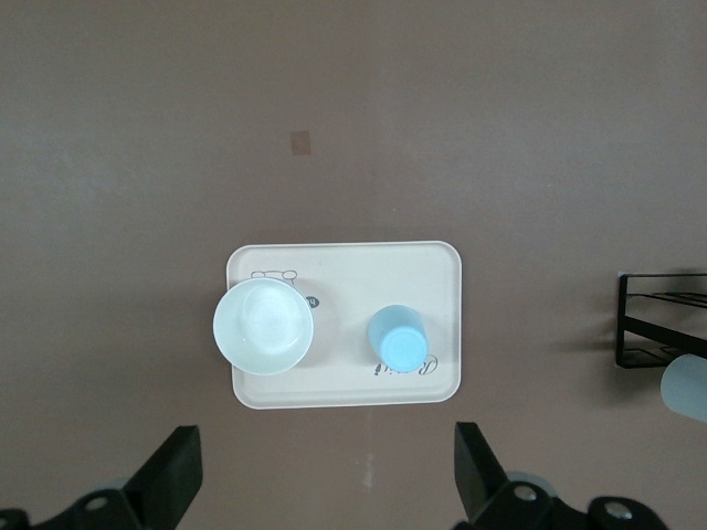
### Vector, fingertips to the light blue cup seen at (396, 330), camera axes x right, y down, z forward, centimetres.
(5.5, 0.7, 32.2)

